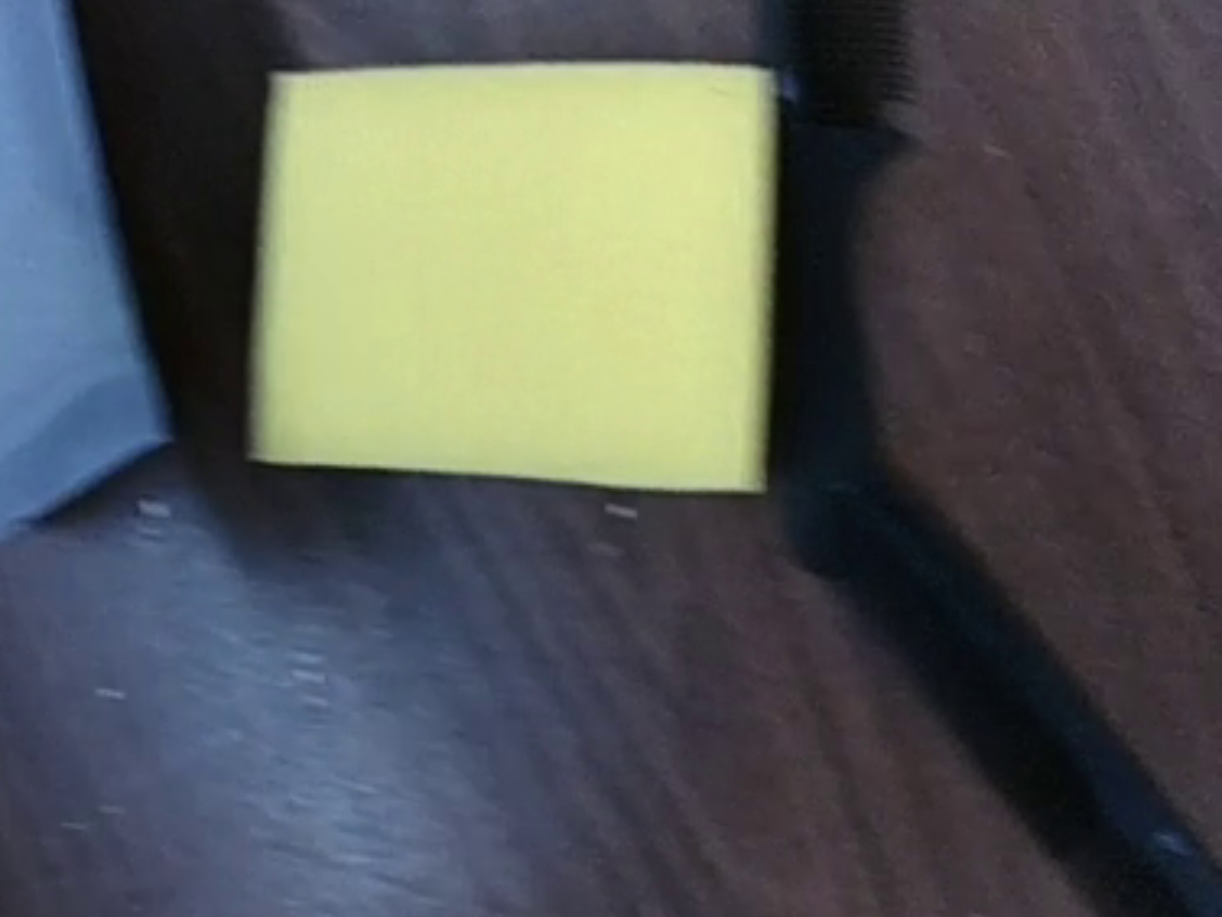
> Once the photo is flipped left to right, which side of the frame holds the comb seen at <1015, 707>, right or left?
(A) left (B) right
A
> Going sideways from the left border of the picture to the yellow sponge block seen at <518, 258>, would the path cross the comb seen at <1015, 707>'s horizontal position?
(A) yes (B) no
B
